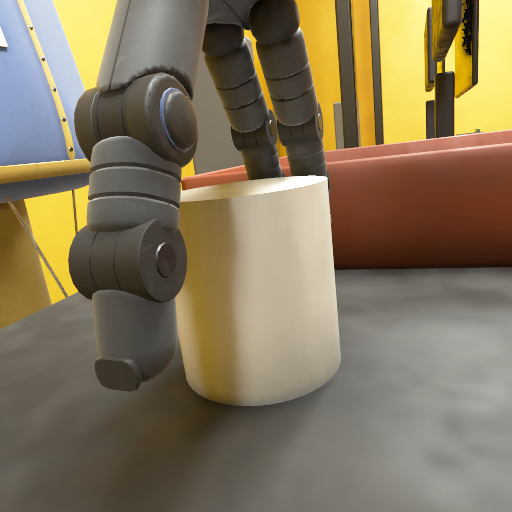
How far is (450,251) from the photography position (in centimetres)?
34.1

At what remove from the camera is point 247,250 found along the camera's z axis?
0.575ft

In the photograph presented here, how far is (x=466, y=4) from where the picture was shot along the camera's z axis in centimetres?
121.6

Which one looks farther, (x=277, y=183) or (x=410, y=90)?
(x=410, y=90)

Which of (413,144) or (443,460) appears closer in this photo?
(443,460)

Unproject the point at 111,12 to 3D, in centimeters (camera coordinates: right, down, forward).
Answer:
(-69.5, -117.2, 195.4)

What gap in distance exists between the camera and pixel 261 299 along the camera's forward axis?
0.18 m

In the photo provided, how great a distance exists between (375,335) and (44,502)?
0.19m

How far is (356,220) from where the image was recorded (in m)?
0.36

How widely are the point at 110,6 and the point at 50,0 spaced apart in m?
1.33

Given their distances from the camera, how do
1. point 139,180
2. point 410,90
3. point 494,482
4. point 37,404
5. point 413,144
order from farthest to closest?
point 410,90, point 413,144, point 37,404, point 494,482, point 139,180

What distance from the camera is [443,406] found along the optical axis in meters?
0.18

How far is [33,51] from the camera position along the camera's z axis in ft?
2.37

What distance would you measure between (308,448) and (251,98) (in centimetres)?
18.1

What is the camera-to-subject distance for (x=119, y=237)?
10.9 cm

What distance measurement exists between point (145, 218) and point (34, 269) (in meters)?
1.01

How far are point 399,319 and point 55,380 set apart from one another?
21.8cm

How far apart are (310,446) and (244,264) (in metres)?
0.08

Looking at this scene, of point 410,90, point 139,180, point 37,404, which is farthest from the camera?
point 410,90

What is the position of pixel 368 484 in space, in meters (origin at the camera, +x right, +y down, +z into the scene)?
(0.040, 0.080, 0.143)

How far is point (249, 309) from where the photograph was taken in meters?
0.18

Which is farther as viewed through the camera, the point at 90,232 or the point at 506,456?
the point at 506,456

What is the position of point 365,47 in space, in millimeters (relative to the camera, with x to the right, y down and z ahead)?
(893, -1700, 3312)
